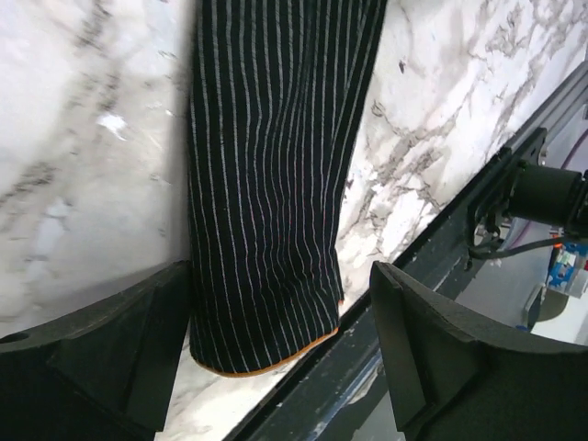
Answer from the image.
Operator: Robot self-check: advance 30 mm in gripper direction; still short of the striped cloth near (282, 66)? Return JSON.
Robot: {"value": true}
